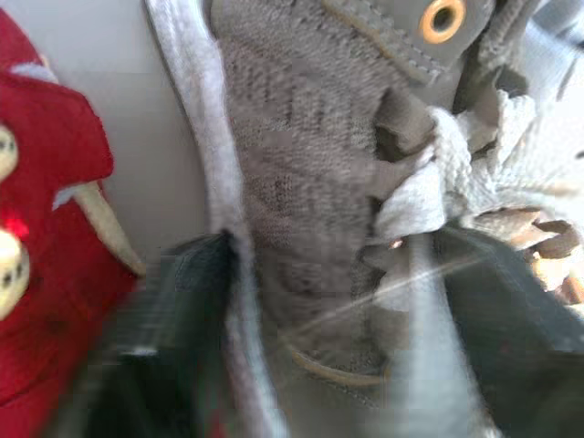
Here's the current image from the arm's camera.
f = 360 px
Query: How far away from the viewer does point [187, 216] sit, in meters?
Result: 0.106
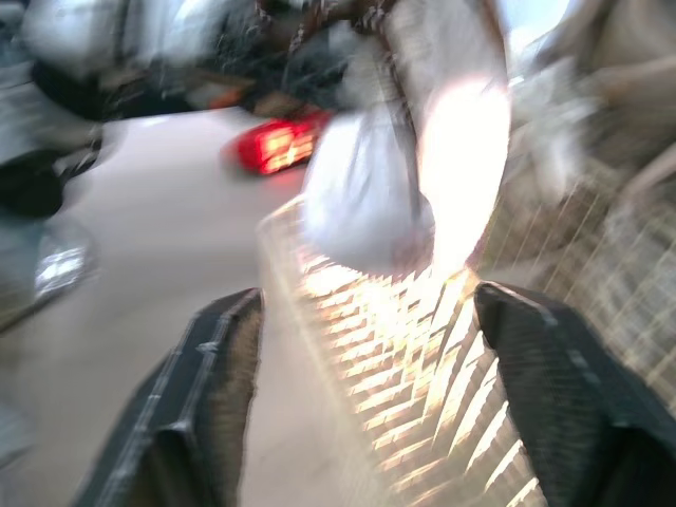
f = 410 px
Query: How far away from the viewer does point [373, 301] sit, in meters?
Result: 0.344
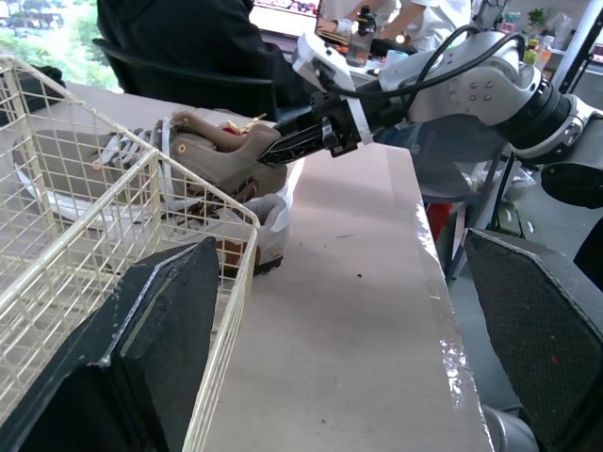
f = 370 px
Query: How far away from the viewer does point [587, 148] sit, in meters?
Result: 0.316
